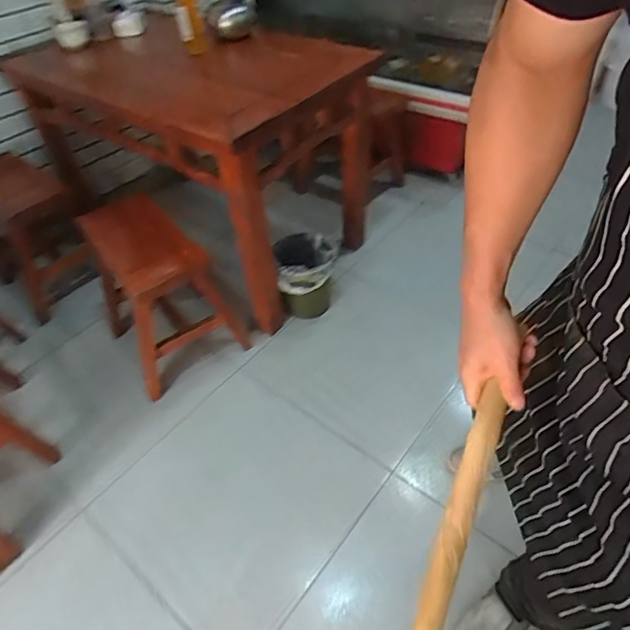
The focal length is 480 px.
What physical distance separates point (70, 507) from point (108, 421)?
0.920 feet

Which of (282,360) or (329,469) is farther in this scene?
(282,360)

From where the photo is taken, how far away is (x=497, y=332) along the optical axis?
0.503 metres

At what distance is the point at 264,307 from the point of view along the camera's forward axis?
1.592 meters

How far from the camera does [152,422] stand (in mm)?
1487

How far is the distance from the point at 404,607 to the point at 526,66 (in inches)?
46.81

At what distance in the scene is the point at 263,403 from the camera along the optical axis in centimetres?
160.5

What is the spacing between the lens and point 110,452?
143.3 cm

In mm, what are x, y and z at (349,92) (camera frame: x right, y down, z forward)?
(107, -688, 1477)

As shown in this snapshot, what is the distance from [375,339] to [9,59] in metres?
1.776

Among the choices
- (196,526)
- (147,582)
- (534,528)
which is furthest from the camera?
(196,526)

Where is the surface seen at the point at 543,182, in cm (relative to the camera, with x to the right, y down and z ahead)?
(21.9, -12.7, 45.7)

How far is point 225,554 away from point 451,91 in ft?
6.520

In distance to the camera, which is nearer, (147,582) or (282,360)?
(147,582)

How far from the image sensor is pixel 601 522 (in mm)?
548

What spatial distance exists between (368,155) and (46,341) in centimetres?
156.0

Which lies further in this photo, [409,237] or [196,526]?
[409,237]

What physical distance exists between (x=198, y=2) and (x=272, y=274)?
94.5 cm

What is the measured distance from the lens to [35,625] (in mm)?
1109

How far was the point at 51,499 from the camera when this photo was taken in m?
1.322

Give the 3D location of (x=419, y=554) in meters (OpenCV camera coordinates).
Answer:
(0.272, 0.624, 1.243)

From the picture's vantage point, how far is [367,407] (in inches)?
65.54

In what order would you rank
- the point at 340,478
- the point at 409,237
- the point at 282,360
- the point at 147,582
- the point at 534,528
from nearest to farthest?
the point at 534,528 → the point at 147,582 → the point at 340,478 → the point at 282,360 → the point at 409,237
